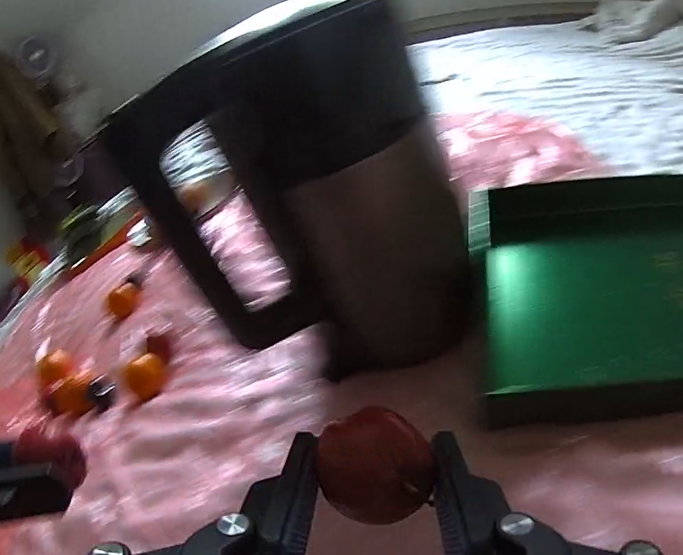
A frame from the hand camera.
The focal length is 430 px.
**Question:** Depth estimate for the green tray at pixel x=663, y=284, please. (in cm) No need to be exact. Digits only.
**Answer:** 24

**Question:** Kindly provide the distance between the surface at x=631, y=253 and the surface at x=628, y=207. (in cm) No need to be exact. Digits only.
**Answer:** 7

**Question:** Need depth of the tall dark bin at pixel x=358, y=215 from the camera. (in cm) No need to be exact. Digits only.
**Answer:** 22

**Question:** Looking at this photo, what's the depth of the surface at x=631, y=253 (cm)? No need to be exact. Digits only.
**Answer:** 28

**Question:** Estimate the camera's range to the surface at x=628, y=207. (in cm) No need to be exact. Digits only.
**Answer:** 32

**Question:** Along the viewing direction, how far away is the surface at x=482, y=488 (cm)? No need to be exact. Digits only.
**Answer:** 9

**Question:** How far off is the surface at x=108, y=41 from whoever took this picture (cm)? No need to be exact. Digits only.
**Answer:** 186

